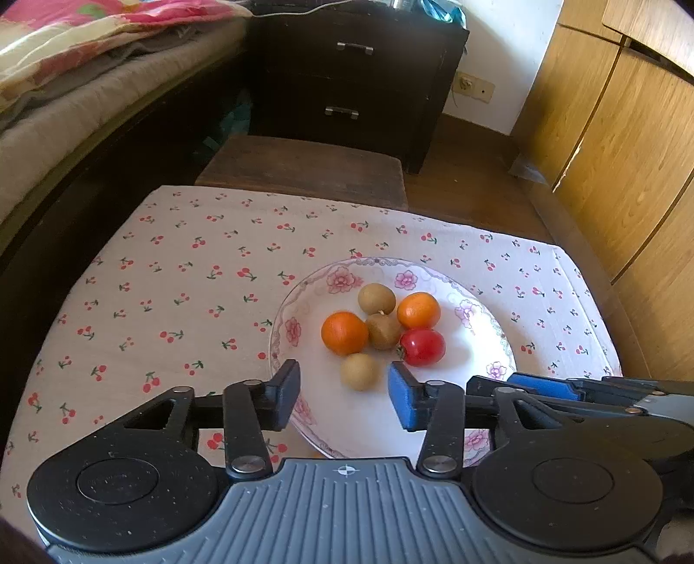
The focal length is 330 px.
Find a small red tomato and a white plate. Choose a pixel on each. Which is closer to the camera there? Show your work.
Small red tomato: pixel (423, 347), depth ≈ 22.9 cm
White plate: pixel (345, 424), depth ≈ 20.4 cm
Comparison: 20.4 < 22.9
Closer to the camera: white plate
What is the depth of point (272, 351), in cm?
20.1
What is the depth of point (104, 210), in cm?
29.7
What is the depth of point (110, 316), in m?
0.220
